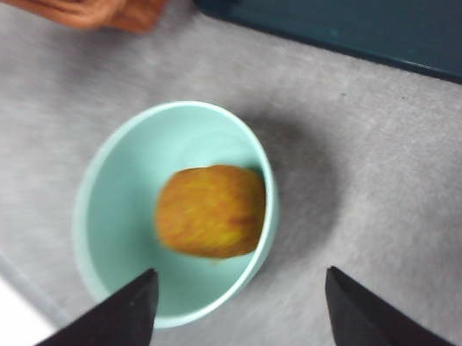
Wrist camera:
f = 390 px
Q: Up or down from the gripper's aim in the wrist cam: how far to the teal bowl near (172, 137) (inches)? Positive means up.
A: +0.4
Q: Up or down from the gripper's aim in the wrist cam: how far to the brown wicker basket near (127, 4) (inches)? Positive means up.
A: +3.6
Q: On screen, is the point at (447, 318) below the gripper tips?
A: yes
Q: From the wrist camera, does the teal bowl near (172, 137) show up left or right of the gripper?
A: left
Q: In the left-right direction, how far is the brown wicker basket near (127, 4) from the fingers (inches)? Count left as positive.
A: +3.2
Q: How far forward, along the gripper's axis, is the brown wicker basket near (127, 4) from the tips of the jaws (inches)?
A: 8.1
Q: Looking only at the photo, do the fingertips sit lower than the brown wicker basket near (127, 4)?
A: yes
